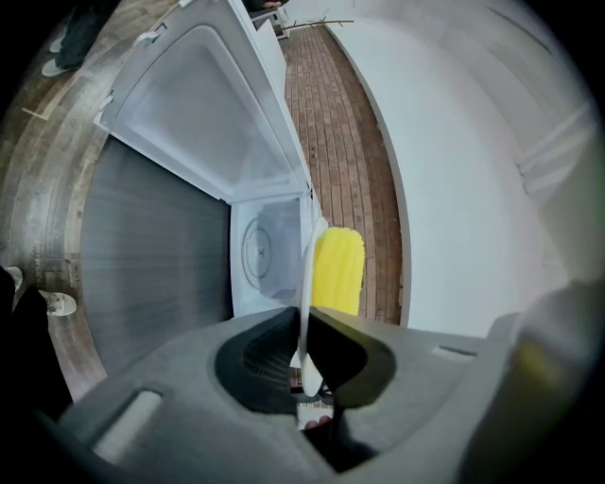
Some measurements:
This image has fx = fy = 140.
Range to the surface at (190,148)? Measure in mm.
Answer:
173
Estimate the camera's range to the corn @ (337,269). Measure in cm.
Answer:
13.1
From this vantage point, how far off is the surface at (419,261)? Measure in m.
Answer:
0.560
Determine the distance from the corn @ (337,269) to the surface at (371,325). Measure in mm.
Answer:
64
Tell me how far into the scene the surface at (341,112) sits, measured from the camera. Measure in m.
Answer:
0.816
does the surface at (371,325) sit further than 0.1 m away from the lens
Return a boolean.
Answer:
false
